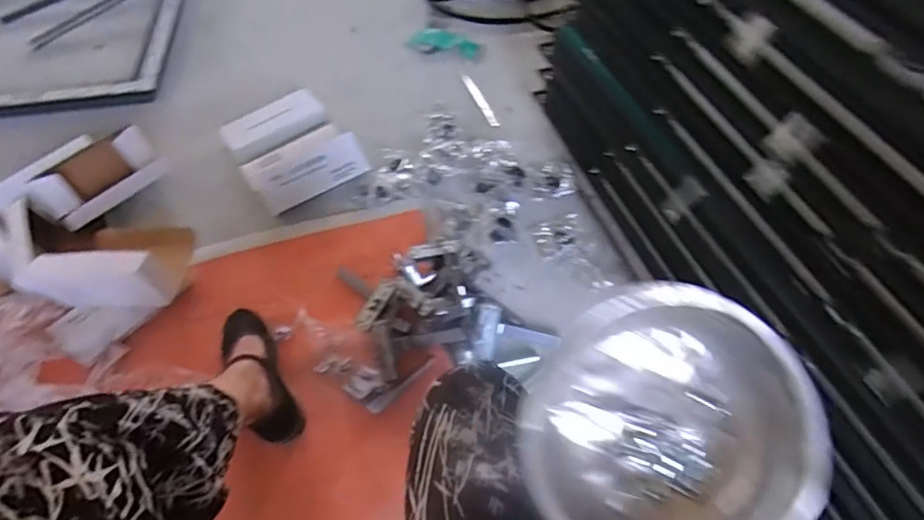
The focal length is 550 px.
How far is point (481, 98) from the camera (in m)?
1.324
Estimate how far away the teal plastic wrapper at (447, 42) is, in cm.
145.1
